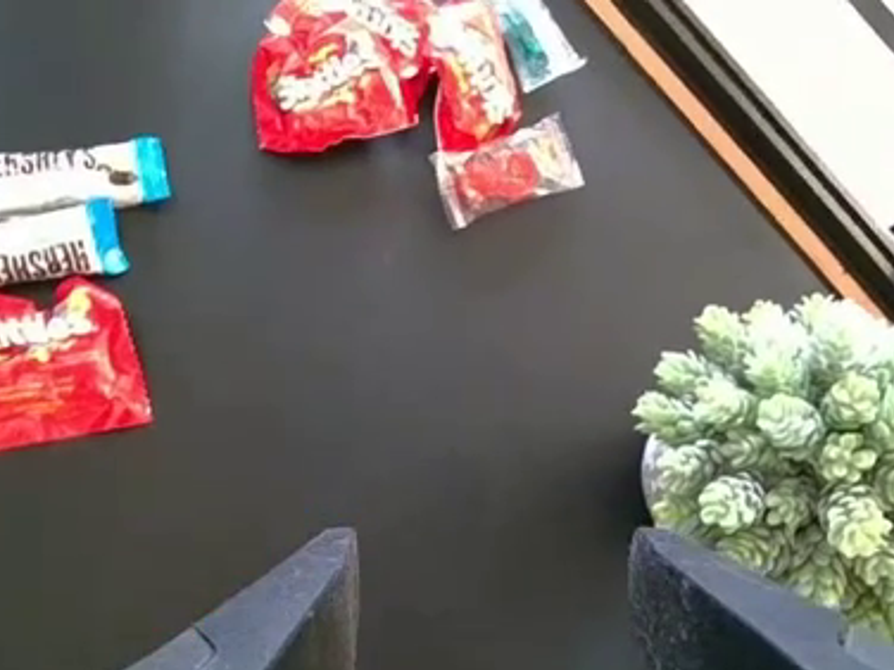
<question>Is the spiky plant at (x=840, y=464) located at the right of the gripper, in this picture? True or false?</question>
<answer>true</answer>
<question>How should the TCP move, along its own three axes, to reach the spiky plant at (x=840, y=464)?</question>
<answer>13.3 centimeters right; 5.2 centimeters down; 15.5 centimeters forward</answer>
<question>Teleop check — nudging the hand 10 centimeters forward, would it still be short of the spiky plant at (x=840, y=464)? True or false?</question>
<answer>true</answer>
